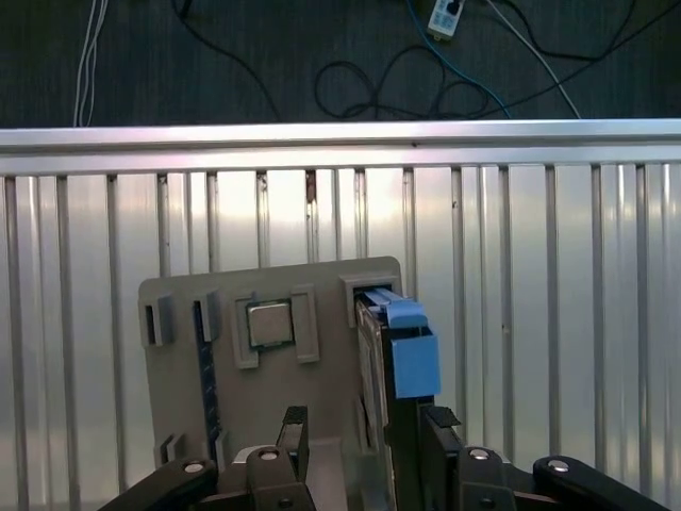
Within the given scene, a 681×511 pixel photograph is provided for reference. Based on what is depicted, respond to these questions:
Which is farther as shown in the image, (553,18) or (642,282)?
(553,18)

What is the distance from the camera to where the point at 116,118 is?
45.63 inches

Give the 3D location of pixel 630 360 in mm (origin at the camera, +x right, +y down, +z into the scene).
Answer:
(248, 84, 355)

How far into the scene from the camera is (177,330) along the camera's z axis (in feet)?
1.086

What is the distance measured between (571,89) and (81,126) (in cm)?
139.5

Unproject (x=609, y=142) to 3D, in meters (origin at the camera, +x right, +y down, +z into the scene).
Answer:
(0.228, -0.101, 0.352)

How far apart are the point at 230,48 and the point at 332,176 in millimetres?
1017

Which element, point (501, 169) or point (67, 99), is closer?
point (501, 169)

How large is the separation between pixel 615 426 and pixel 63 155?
50.9 cm

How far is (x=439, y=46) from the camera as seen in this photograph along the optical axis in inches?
46.72

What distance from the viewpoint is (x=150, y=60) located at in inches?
45.63

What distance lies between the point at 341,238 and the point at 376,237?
0.029m

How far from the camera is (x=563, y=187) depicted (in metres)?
0.352

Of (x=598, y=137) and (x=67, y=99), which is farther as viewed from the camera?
(x=67, y=99)

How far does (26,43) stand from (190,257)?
1.257 m

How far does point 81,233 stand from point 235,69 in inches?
38.48

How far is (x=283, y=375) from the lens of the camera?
0.334m

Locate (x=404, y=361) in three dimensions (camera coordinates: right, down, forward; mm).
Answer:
(29, 44, 185)

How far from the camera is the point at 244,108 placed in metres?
1.168

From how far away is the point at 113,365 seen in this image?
33.7 centimetres

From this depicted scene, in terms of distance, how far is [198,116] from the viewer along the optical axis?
3.819ft
